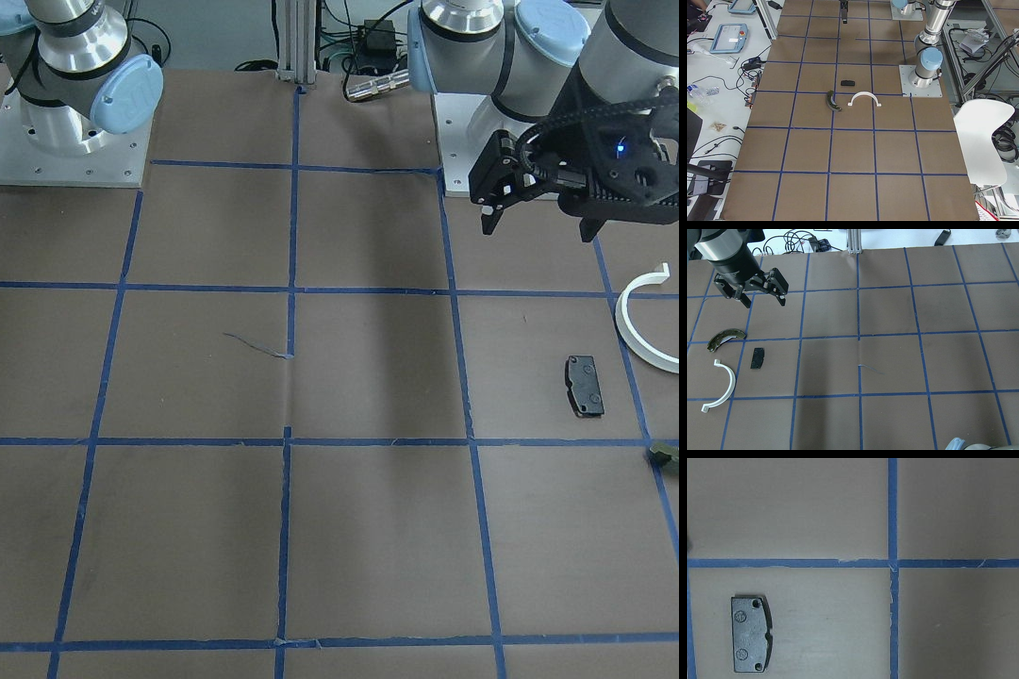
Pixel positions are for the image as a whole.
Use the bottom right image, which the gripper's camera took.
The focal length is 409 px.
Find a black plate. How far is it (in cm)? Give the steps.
Pixel: (752, 632)
Edge pixels: (752, 595), (752, 673)
Span in the image = 673 - 595 = 78 px
Actual span ~ 9.2 cm
Depth = focal length * actual span / span in the image = 409 * 9.2 / 78 = 48.2 cm
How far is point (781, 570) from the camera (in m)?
0.47
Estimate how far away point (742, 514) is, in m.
0.46
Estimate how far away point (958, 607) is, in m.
0.49
